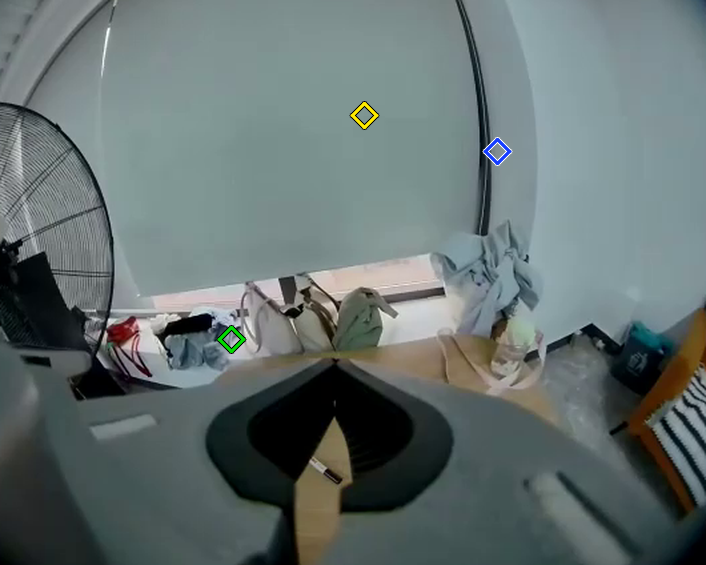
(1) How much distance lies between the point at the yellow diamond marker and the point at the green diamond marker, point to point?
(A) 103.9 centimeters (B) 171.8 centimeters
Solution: A
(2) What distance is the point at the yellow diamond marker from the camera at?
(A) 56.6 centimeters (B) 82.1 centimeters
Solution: A
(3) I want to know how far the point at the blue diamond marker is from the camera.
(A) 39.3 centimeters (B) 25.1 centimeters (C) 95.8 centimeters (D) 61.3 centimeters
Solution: D
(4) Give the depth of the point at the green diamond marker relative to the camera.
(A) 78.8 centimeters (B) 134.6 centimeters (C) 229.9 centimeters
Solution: A
